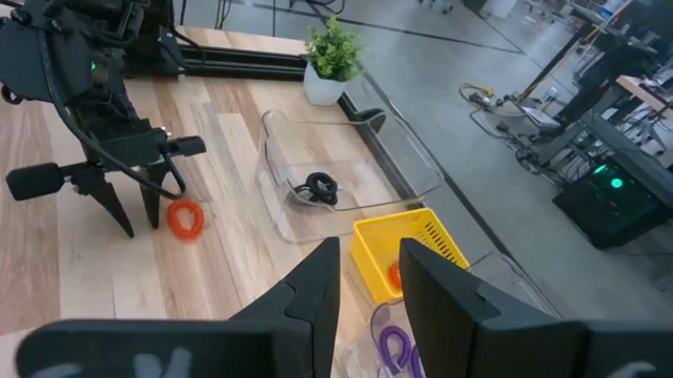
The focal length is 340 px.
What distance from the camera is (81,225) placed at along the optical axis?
15.15 inches

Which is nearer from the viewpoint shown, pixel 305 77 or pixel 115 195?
pixel 115 195

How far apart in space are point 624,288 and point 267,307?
291.4 cm

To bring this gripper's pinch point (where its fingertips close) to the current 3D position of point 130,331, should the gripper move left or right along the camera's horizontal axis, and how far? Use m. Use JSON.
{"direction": "left", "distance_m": 0.032}

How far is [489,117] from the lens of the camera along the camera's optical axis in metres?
3.206

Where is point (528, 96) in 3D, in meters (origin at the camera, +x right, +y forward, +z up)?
(2.046, 3.628, 1.018)

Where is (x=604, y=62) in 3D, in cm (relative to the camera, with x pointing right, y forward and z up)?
(227.0, 287.3, 109.5)

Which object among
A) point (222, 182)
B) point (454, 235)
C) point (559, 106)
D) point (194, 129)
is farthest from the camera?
point (559, 106)

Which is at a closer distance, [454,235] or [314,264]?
[314,264]

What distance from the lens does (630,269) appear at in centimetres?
237.0

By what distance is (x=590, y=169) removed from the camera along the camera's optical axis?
2428 millimetres

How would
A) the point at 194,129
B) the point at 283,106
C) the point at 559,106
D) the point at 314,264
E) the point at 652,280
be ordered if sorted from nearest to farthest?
the point at 314,264
the point at 194,129
the point at 283,106
the point at 652,280
the point at 559,106

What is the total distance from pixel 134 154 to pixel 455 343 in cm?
36.4

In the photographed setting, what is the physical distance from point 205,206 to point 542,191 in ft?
9.245

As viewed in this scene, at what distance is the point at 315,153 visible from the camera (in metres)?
0.613

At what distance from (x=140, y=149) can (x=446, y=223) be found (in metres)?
1.877

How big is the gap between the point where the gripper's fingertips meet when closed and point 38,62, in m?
0.320

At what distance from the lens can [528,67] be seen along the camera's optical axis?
4452 millimetres

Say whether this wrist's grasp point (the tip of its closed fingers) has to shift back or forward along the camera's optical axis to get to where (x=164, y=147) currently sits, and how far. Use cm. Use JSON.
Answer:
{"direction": "forward", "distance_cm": 25.6}

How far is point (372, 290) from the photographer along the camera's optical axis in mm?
456

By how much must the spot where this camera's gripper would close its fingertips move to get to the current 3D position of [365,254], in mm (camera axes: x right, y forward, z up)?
(26, 341, -66)

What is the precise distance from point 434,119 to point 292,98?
2319 millimetres

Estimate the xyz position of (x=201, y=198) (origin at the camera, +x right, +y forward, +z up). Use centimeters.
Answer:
(-18.6, 46.6, -1.1)

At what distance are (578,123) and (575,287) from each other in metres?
1.469

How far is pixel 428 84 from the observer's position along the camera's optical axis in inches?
125.48

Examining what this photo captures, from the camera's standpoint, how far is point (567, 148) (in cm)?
290.9
